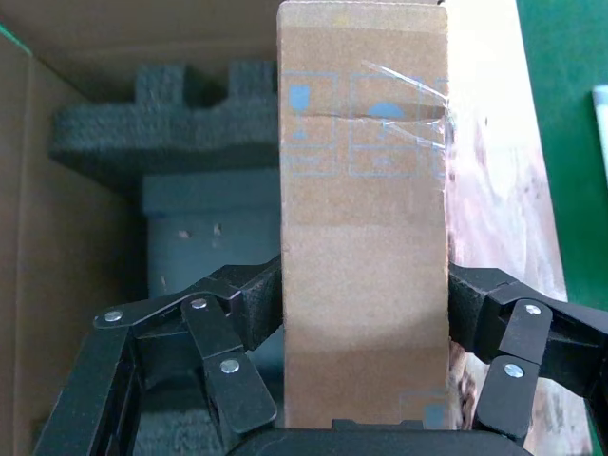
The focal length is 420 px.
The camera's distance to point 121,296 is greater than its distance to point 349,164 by 0.309 m.
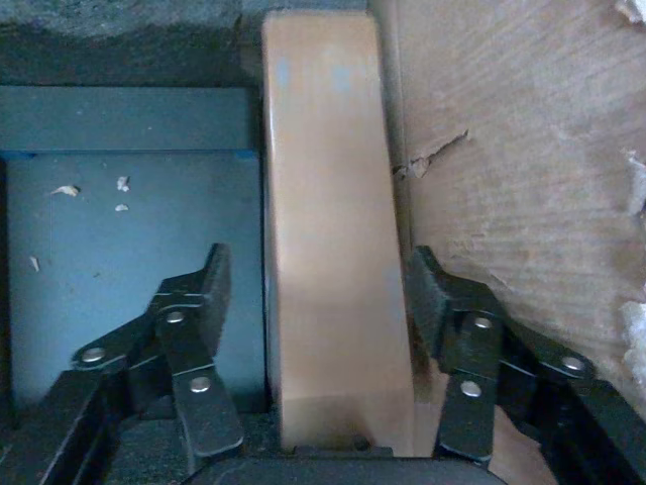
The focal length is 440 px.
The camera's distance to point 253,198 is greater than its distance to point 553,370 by 0.214 m.
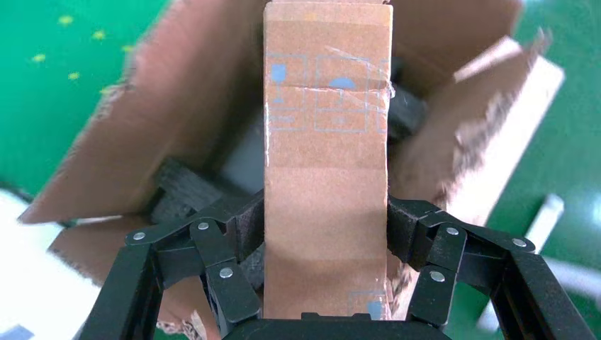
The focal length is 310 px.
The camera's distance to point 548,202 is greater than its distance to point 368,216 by 0.360 m.
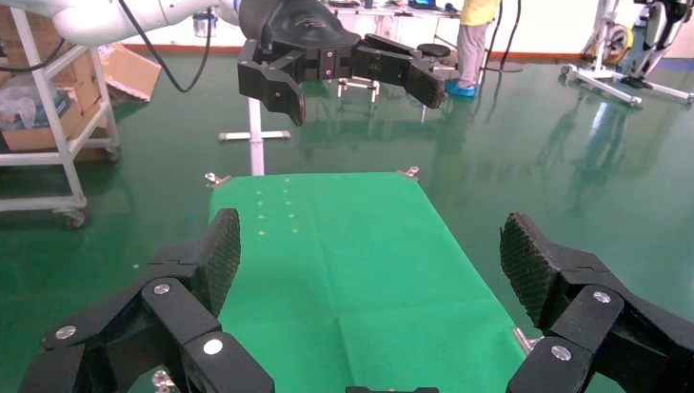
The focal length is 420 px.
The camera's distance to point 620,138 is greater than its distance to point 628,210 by 0.673 m.
